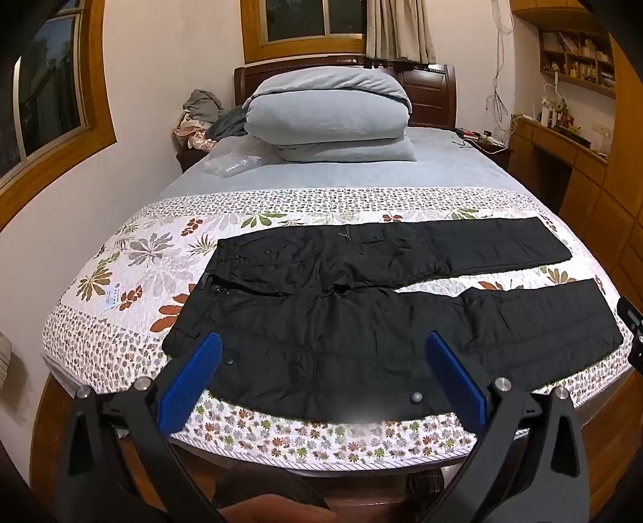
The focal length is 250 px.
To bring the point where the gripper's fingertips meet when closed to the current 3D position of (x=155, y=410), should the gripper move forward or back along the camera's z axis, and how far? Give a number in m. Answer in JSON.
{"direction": "back", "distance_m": 0.074}

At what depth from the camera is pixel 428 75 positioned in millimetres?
1426

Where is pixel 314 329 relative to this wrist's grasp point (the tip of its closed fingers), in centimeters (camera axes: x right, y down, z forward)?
(-1.4, 6.5, 24.1)

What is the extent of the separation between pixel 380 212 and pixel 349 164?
0.42 m

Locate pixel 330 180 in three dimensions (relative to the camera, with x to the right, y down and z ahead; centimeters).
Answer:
(2.8, -31.6, 88.6)

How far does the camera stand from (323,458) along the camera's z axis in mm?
244

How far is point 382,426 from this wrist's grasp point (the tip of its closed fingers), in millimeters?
238

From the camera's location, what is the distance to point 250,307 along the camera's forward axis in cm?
40.7

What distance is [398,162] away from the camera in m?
0.99

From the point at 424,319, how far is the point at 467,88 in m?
2.25

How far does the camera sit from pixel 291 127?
89.2 centimetres

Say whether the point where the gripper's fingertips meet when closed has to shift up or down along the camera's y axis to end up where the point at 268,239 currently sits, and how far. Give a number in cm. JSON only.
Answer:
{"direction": "up", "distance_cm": 9.4}

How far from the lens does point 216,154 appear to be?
43.73 inches

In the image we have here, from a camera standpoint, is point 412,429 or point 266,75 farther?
point 266,75

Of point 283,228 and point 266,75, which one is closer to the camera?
point 283,228

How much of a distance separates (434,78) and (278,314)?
2.13 meters

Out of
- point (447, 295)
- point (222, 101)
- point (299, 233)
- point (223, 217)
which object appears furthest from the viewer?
point (222, 101)

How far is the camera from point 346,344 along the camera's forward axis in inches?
13.76

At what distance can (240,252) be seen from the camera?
0.54 m

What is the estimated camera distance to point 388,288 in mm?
452

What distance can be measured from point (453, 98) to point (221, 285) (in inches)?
84.35

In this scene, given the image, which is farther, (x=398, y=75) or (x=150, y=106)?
(x=398, y=75)

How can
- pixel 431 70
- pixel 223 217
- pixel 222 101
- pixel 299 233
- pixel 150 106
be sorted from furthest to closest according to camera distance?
pixel 222 101 > pixel 431 70 > pixel 150 106 > pixel 223 217 > pixel 299 233

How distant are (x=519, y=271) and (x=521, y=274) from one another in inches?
0.45

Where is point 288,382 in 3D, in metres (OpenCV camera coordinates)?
(-0.048, 0.162, 0.310)

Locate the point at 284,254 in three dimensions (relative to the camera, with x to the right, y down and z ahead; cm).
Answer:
(-8.5, -2.2, 53.1)

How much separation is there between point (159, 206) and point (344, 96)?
34.42 inches
